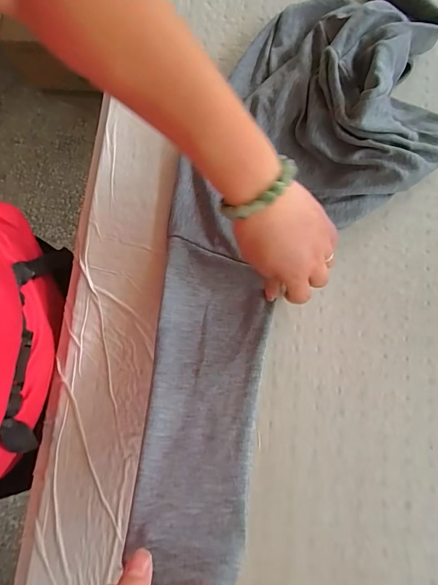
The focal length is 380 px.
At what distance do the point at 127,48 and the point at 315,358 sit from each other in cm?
35.3

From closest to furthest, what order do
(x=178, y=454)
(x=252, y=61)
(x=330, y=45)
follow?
1. (x=178, y=454)
2. (x=330, y=45)
3. (x=252, y=61)

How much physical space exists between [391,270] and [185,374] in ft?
0.88

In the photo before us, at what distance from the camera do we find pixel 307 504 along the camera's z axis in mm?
423

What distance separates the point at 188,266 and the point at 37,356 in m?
0.18

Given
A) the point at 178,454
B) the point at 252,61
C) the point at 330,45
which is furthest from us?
the point at 252,61

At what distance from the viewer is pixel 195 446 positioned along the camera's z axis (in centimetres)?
35.3

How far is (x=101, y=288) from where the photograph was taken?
0.46m

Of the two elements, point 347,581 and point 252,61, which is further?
point 252,61

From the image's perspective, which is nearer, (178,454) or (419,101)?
(178,454)

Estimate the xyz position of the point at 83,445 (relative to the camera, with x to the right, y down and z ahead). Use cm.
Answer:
(-14.7, 16.5, 43.8)

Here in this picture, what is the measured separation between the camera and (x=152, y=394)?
36.9cm

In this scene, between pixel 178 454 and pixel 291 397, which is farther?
pixel 291 397

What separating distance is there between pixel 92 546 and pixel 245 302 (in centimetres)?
29.8

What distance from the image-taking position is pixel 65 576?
1.392 ft

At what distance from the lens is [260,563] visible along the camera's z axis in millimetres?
411

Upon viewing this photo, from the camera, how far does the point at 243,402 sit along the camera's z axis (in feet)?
1.21

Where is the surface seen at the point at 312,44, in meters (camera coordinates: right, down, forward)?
(0.116, -0.308, 0.447)

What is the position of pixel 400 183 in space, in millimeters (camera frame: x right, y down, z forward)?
(209, -126, 422)

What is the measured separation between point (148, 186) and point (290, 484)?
0.38 m

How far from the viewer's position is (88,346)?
1.485 ft

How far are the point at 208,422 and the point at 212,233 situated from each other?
0.22m

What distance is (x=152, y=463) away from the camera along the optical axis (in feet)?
1.13
